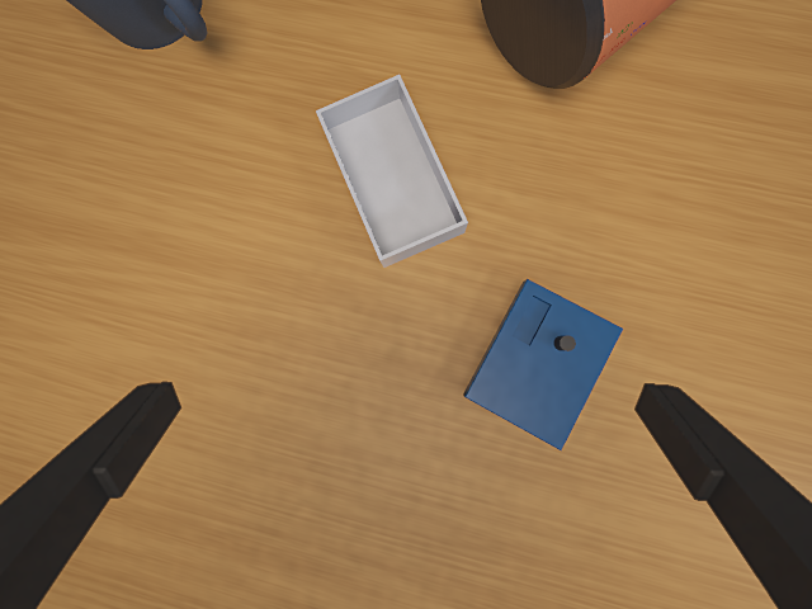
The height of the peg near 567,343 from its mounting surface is 9 mm.
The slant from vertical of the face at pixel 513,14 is 0 degrees.
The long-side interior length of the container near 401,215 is 81 mm.
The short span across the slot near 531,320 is 10 mm.
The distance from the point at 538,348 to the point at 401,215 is 97 mm.
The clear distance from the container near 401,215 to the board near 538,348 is 40 mm.
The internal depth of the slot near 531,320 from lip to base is 3 mm.
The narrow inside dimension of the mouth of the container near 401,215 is 43 mm.
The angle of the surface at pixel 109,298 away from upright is 90 degrees.
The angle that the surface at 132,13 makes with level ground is 83 degrees.
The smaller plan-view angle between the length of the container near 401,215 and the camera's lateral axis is 67 degrees.
